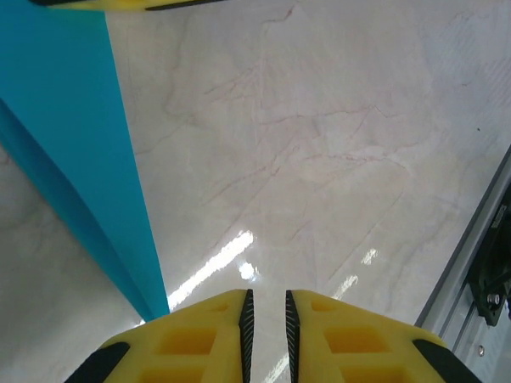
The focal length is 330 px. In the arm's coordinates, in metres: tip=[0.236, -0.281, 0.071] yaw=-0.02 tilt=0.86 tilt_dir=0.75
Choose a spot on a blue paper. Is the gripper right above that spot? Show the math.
Blue paper: pixel (63, 120)
Going straight down, the gripper lands at: (180, 278)
Gap right in the image ≈ -0.044 m
Gap up in the image ≈ 0.057 m
Image right, in the arm's axes = (cos(yaw), sin(yaw)) = (cos(-0.02), sin(-0.02)) = (1.000, -0.020)
Image up, in the arm's axes = (-sin(yaw), cos(yaw)) = (0.020, 1.000)
Move = gap right × image right + gap up × image up = -0.044 × (1.000, -0.020) + 0.057 × (0.020, 1.000) = (-0.043, 0.058) m
Goal = tip + move = (0.236, -0.281) + (-0.043, 0.058) = (0.193, -0.223) m
Length of the move = √((-0.043)² + 0.058²) = 0.072 m
Lined up (within 0.02 m)? 0.072 ≥ 0.02, so no
